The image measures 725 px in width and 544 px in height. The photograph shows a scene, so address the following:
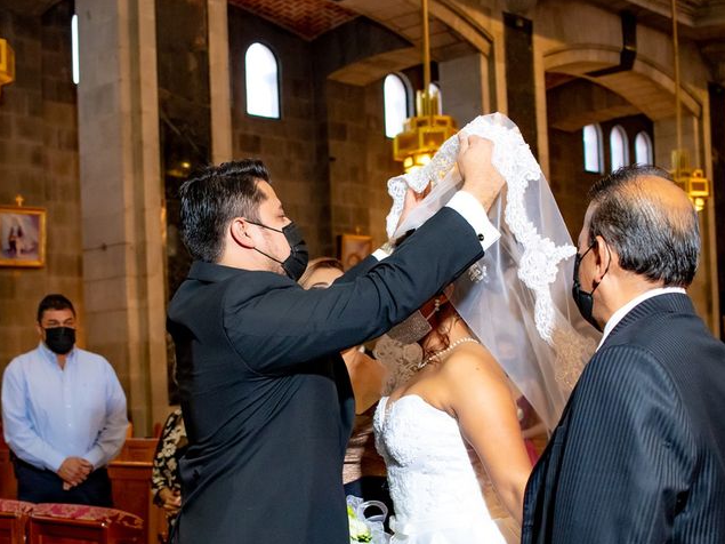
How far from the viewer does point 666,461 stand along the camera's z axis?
1.47 m

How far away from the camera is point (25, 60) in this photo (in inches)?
480

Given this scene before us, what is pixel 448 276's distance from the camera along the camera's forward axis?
210 cm

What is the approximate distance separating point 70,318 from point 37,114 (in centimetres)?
725

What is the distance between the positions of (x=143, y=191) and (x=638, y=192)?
253 inches

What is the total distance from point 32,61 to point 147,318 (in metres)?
6.03

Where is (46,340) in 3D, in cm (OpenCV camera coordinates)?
(-194, 42, 583)

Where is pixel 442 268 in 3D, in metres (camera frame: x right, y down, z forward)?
(0.18, -0.01, 2.09)

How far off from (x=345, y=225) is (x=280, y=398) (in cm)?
1245

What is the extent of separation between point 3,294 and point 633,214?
11.1 m

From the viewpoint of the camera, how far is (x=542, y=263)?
8.45ft

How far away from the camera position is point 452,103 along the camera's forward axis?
460 inches

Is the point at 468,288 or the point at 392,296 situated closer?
the point at 392,296

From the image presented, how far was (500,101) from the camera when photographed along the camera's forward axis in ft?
37.0

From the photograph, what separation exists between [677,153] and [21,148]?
824 centimetres

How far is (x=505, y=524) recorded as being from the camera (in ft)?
8.91

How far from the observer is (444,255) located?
6.86 ft

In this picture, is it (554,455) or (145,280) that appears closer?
(554,455)

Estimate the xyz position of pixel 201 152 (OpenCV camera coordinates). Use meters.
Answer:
(-1.37, -1.01, 8.06)

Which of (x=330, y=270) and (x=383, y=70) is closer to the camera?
(x=330, y=270)

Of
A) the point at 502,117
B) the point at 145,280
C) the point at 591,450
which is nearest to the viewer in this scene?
the point at 591,450

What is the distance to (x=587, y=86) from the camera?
17.7 meters

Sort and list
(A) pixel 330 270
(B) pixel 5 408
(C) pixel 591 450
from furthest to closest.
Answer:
(B) pixel 5 408 → (A) pixel 330 270 → (C) pixel 591 450
